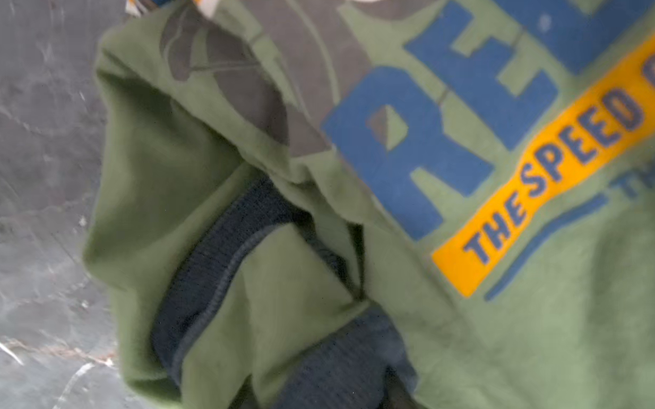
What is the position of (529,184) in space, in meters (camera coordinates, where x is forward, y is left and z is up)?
(0.077, -0.043, 0.004)

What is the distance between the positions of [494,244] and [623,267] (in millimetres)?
27

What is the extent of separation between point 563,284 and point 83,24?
16.2 centimetres

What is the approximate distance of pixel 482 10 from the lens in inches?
2.96

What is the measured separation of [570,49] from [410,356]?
72 mm

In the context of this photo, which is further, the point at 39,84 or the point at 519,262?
the point at 39,84

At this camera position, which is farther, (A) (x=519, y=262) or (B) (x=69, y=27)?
(B) (x=69, y=27)

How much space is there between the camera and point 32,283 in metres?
0.125

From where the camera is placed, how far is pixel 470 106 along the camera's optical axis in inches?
2.99

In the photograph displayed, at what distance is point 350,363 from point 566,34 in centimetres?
7.8

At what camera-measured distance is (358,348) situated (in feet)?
0.271

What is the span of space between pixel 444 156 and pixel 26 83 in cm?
14.1

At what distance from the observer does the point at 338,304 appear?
86mm

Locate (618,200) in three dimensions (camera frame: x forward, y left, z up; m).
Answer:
(0.075, -0.060, 0.001)

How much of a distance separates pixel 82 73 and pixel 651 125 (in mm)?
160

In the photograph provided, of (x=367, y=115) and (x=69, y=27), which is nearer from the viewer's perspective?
(x=367, y=115)

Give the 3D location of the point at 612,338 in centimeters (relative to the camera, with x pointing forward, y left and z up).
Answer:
(8.1, -6.3, -2.8)

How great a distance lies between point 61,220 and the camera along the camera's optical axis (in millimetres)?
125

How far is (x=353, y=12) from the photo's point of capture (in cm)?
7.8

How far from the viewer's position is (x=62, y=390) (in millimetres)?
128

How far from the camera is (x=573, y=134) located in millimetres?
75
